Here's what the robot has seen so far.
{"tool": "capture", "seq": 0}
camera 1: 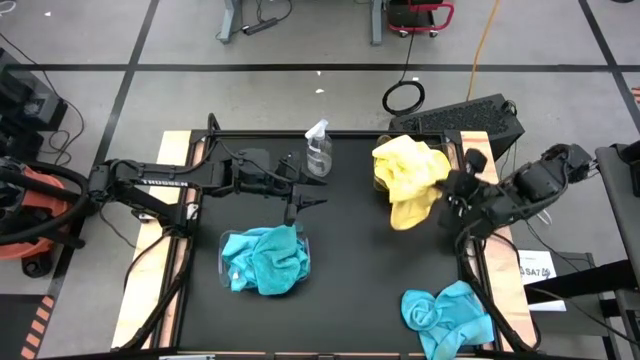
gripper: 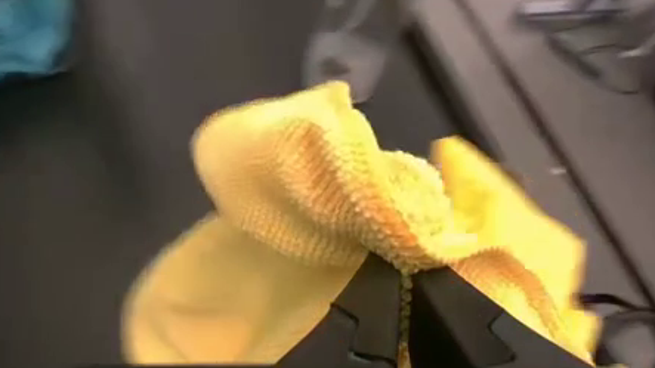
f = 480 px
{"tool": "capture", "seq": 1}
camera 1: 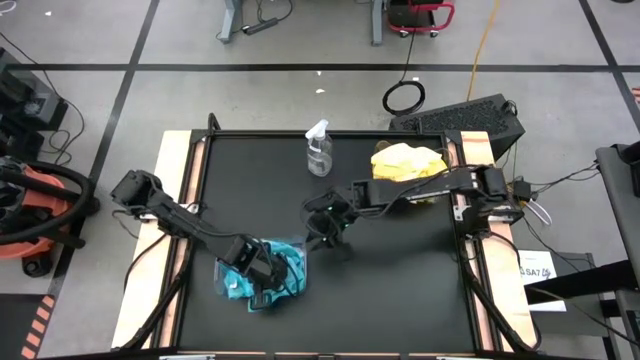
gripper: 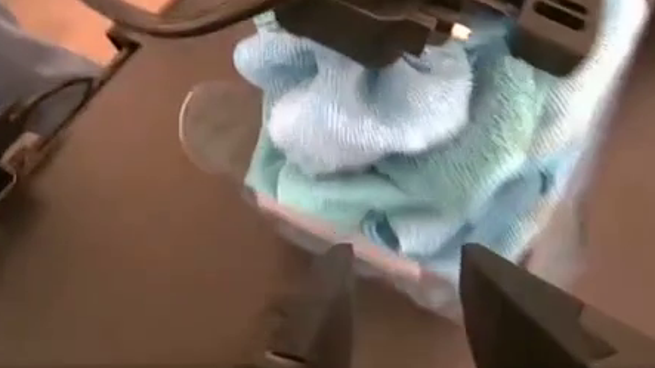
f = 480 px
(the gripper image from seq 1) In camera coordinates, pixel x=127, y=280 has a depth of 291 millimetres.
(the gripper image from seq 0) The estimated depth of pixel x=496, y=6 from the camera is 2152 millimetres.
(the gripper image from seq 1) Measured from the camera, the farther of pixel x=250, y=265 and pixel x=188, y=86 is pixel x=188, y=86.
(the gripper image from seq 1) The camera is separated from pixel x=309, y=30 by 144 millimetres.
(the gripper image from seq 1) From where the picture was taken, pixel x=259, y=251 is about 288 millimetres away.
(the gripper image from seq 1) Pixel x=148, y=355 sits 269 millimetres from the camera.
